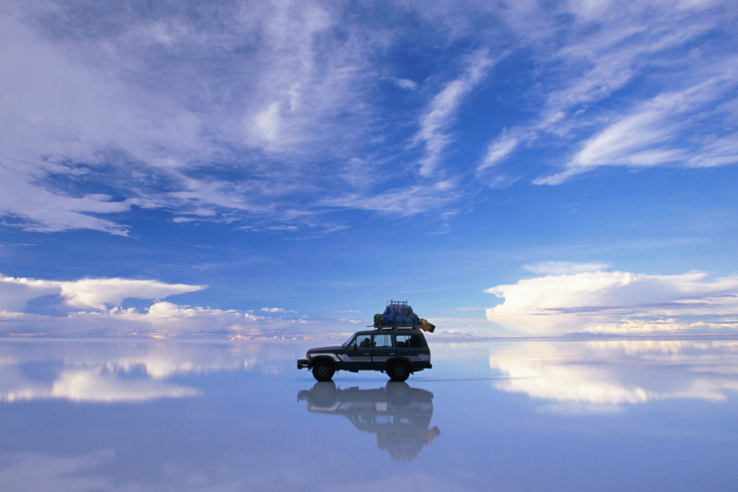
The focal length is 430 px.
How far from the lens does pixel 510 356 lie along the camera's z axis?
34812mm

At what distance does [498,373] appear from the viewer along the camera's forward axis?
2044cm

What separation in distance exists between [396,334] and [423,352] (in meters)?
1.40

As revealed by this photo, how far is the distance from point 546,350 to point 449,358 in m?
19.1

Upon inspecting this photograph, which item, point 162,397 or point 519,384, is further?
point 519,384

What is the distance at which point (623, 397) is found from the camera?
1355cm

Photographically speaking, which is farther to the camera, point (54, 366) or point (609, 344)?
point (609, 344)

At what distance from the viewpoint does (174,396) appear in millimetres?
13930

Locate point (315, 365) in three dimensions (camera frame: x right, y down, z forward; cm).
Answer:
(-232, 518, 1873)

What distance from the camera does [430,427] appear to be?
31.6ft

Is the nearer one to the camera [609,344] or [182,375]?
[182,375]

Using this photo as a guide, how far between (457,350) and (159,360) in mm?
30485

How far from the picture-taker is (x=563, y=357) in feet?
108

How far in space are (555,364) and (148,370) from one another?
22576 millimetres

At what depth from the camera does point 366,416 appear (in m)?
11.0

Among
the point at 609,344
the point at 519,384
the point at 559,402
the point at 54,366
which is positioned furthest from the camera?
the point at 609,344

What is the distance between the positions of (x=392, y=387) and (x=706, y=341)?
84.7 metres

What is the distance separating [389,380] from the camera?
63.6 feet

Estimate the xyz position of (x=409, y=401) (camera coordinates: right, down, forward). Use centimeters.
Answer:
(123, 473, 1312)

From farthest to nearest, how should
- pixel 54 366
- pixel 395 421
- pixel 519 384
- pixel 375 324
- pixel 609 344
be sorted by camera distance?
pixel 609 344, pixel 54 366, pixel 375 324, pixel 519 384, pixel 395 421

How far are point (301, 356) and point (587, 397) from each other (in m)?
28.2

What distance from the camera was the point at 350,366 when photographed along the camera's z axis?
61.3ft

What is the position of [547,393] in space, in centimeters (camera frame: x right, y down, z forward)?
(588, 487, 1420)
